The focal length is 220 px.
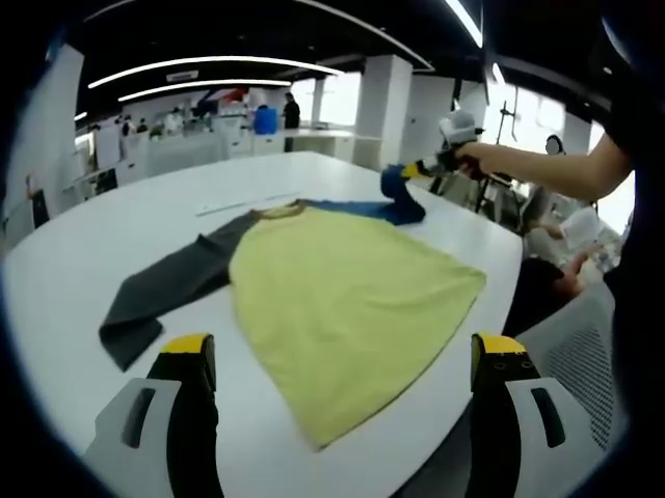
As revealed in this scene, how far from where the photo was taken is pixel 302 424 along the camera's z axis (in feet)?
0.450

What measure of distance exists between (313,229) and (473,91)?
17.184 feet

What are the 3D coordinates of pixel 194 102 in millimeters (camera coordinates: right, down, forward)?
(-3899, -3776, 3979)

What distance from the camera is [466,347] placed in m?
0.218

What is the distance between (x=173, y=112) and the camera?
3580mm

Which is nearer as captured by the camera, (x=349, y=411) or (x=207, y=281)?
(x=349, y=411)

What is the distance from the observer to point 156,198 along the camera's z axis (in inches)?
19.35

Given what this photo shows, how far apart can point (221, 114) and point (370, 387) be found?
20.805 ft

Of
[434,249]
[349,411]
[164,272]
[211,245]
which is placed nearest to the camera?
[349,411]

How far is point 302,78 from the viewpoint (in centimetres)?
531.1

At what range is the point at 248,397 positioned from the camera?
0.491 feet

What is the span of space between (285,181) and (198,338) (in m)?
0.651

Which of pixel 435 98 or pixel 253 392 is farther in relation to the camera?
pixel 435 98

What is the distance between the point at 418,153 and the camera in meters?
4.666

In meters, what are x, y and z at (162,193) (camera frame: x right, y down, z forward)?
(-0.585, -0.166, 0.533)

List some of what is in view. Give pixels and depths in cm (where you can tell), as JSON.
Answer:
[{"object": "white table", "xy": [83, 239]}, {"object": "garment", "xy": [343, 297], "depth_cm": 27.5}]

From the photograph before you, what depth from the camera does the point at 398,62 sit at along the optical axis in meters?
3.283

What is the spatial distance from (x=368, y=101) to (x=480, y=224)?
4.499 meters
